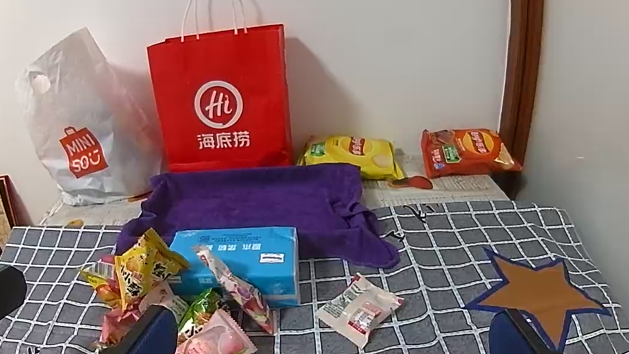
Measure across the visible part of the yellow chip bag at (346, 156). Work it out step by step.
True span ≈ 16.6 cm
Opposite edges: (304, 152), (395, 161)
Apparent span = √((395 - 304)² + (161 - 152)²) = 91 px
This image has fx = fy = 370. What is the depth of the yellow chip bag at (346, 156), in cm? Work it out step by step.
Depth = focal length × true span / apparent span = 370 × 16.6 / 91 = 67.5 cm
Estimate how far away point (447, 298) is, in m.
0.400
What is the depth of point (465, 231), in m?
0.516
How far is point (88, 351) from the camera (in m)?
0.323
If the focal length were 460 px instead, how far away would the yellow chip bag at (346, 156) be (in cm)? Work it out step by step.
Depth = focal length × true span / apparent span = 460 × 16.6 / 91 = 83.9 cm
